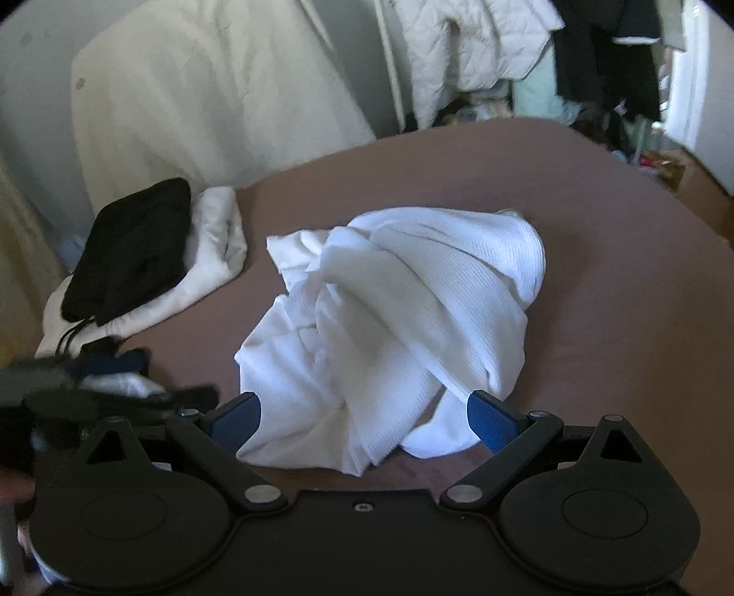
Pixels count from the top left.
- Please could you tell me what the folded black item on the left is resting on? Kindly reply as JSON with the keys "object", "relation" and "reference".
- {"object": "folded black item", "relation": "on", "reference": "folded white cloth"}
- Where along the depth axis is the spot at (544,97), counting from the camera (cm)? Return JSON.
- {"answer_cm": 89}
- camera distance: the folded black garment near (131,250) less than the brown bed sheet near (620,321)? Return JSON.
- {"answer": false}
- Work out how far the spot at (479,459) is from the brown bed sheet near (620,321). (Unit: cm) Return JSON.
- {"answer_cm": 23}
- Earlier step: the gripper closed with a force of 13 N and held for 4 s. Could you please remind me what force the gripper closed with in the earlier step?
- 13 N
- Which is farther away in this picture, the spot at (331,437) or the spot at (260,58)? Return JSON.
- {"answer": "spot at (260,58)"}
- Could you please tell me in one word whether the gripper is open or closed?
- Open
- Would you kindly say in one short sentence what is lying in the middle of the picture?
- It is a crumpled white cloth with a ribbed texture.
